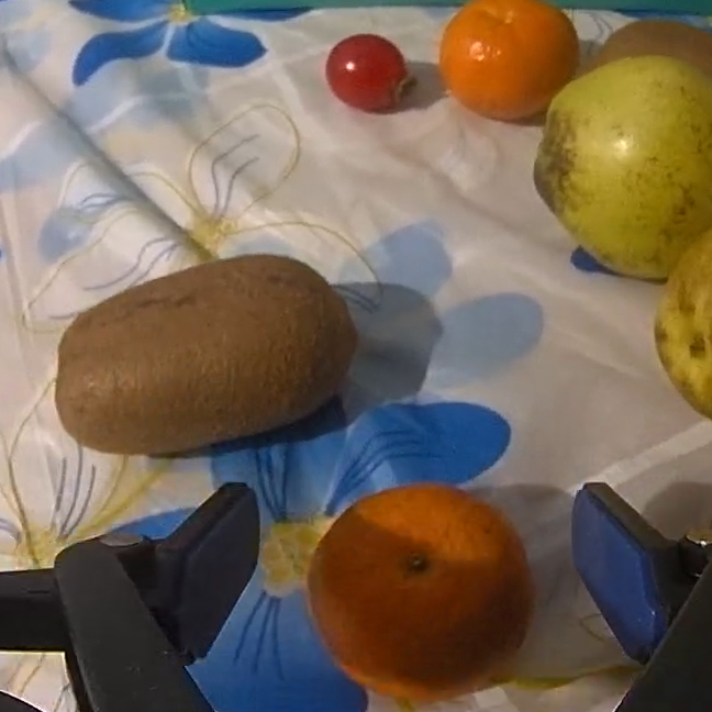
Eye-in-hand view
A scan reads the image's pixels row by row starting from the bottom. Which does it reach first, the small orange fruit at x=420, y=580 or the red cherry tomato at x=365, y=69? The small orange fruit
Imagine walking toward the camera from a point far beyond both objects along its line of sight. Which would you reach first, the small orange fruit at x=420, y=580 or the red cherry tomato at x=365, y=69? The red cherry tomato
